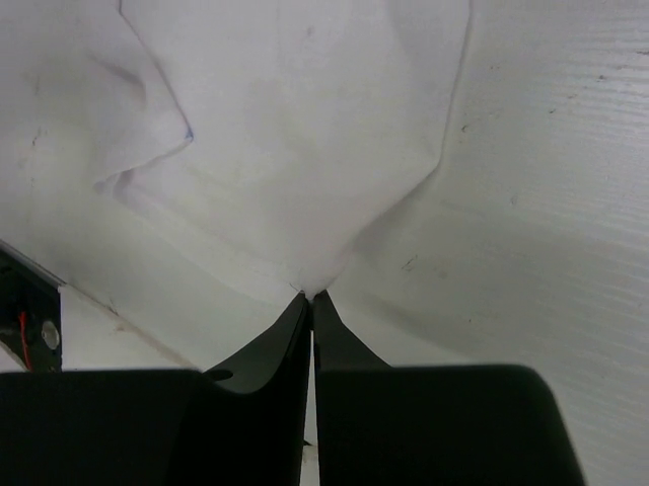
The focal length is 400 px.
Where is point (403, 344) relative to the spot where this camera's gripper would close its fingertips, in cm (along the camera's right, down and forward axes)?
(4.0, 2.6, 3.3)

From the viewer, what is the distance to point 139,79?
0.854 feet

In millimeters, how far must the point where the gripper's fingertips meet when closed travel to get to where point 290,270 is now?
67

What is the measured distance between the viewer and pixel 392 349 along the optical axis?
0.609 ft

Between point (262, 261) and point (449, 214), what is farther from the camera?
point (262, 261)

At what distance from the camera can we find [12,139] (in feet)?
1.246

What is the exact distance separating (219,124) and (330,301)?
141mm

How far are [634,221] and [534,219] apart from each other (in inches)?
1.16

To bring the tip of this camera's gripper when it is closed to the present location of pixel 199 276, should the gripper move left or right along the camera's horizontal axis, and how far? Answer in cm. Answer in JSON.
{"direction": "left", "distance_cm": 7.6}

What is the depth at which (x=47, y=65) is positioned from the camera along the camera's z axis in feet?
1.066

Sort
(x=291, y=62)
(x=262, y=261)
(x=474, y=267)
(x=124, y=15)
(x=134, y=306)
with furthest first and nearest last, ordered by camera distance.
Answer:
1. (x=134, y=306)
2. (x=124, y=15)
3. (x=262, y=261)
4. (x=291, y=62)
5. (x=474, y=267)

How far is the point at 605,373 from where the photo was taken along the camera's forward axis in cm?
14.0

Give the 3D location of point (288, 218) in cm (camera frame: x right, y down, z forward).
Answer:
(-2.0, -1.5, 20.9)

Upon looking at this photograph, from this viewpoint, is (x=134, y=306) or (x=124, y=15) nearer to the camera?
(x=124, y=15)

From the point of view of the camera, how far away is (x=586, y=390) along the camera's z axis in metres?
0.144

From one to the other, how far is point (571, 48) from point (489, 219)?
63 mm

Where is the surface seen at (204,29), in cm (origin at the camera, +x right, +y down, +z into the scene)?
(-6.9, -12.2, 22.2)

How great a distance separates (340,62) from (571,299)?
0.448ft

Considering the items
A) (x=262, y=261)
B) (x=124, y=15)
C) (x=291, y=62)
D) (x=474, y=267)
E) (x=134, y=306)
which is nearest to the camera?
(x=474, y=267)

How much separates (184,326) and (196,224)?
0.240ft

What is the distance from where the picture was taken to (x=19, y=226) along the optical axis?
39.6cm

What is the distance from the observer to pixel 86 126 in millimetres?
303

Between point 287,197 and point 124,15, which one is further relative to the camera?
point 124,15

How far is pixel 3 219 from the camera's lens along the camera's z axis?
416mm

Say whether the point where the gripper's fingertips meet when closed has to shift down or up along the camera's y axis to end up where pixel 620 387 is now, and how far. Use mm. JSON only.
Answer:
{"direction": "down", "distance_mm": 30}

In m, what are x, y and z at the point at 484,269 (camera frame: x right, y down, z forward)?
(0.063, 0.009, 0.158)

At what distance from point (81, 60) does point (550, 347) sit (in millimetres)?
354
